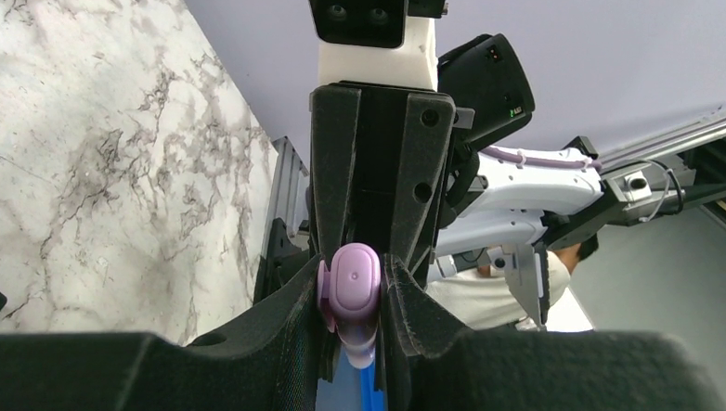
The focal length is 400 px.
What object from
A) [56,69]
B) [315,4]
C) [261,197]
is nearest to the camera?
[315,4]

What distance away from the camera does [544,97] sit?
0.713 metres

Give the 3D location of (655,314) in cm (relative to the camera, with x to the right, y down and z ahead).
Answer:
(187.5, 70.1, 249.4)

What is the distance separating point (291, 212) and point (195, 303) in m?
0.299

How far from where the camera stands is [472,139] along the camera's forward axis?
27.7 centimetres

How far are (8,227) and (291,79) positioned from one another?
49.7 cm

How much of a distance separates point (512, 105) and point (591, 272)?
3.013 meters

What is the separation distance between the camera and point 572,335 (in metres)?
0.034

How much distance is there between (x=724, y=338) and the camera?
2.291 meters

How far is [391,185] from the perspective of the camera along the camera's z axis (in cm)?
18.7

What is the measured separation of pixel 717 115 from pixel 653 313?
2.285 metres

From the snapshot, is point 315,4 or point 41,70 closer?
point 315,4

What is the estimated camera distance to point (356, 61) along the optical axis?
194 millimetres

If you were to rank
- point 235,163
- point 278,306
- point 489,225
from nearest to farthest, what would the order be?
point 278,306 → point 489,225 → point 235,163

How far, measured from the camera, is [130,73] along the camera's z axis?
0.369 metres

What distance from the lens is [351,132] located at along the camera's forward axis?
0.180 metres

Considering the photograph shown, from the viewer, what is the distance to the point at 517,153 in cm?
39.3

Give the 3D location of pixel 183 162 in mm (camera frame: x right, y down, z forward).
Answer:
(-177, -42, 400)

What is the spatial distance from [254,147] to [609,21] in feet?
1.946

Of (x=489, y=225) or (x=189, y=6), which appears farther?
(x=189, y=6)

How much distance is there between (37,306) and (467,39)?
628 mm

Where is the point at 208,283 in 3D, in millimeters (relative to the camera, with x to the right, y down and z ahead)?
(-141, 71, 370)

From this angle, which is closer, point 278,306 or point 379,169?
point 278,306
